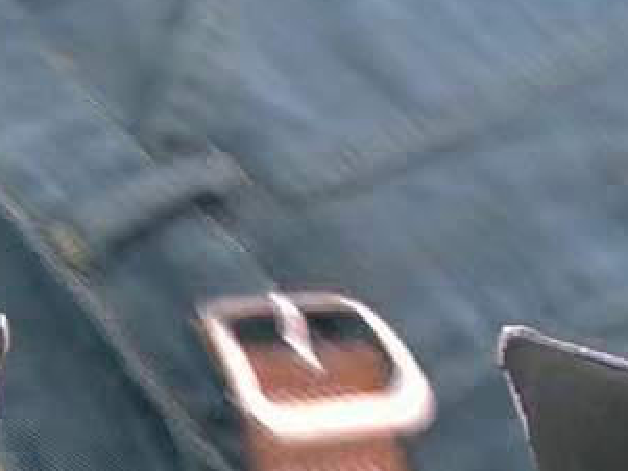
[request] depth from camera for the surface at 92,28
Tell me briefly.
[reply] 243 mm, roughly.
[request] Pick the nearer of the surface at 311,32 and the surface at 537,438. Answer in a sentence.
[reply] The surface at 537,438 is in front.
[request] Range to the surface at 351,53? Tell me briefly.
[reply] Roughly 253 mm from the viewpoint.
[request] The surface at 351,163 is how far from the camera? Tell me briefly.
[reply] Depth: 230 mm.
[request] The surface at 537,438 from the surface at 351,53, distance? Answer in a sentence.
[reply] It's about 170 mm.
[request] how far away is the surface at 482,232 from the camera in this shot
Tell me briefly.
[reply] Depth: 223 mm.
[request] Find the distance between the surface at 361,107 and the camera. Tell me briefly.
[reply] Roughly 242 mm from the viewpoint.
